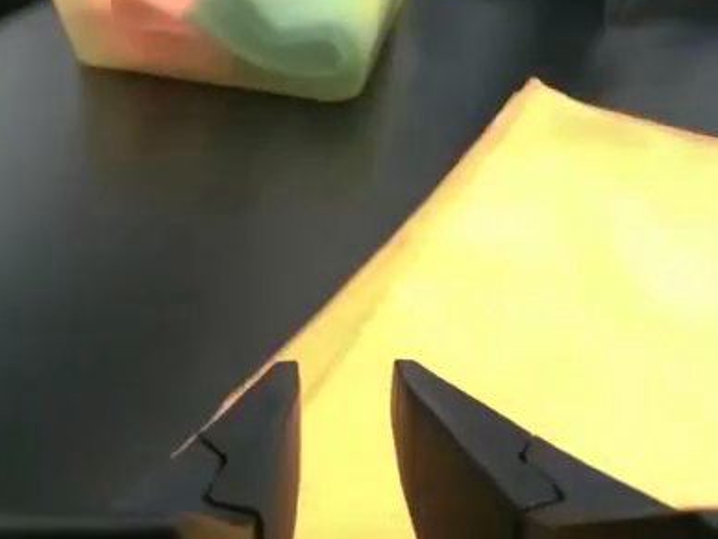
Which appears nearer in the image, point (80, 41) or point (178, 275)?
point (178, 275)

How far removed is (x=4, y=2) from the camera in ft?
1.255

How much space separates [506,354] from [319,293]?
66 millimetres

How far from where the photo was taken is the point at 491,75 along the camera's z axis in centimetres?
35.5

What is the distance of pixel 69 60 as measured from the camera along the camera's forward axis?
333 mm

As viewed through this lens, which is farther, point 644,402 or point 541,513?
point 644,402

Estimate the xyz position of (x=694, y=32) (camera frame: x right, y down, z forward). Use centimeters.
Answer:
(21.8, -15.5, 42.0)

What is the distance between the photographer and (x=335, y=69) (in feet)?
0.993

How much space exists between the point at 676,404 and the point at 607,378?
2.0 centimetres

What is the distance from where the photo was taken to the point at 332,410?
178 mm

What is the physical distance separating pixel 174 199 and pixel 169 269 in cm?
4.3

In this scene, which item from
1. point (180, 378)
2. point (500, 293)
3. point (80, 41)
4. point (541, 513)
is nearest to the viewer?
point (541, 513)

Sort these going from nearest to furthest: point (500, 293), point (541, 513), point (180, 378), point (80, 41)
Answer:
1. point (541, 513)
2. point (180, 378)
3. point (500, 293)
4. point (80, 41)

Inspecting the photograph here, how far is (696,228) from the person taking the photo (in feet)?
0.853

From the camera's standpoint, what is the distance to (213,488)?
0.198 ft

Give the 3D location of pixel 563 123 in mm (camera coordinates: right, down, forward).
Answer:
(102, -74, 318)

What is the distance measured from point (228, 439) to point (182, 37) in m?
0.279

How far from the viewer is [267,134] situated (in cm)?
29.0

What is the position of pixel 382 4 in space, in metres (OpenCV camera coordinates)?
(0.011, -0.135, 0.312)

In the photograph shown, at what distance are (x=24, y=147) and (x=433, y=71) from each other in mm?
223

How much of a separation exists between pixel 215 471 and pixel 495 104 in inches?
11.76

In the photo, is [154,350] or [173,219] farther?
[173,219]

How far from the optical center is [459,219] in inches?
9.90
